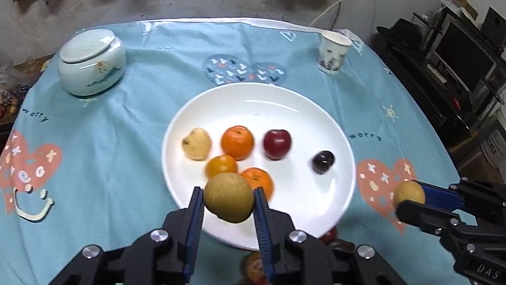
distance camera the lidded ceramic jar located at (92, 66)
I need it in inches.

About 12.3 inches.

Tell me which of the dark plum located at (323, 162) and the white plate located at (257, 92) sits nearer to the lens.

the dark plum

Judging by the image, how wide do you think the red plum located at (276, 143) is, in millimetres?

Maybe 38 millimetres.

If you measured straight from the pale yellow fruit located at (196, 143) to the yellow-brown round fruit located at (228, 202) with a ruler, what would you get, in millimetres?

Roughly 170 millimetres.

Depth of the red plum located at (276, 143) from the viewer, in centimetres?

I'd say 28.4 centimetres.

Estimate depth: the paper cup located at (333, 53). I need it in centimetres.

Maybe 42.6 centimetres.

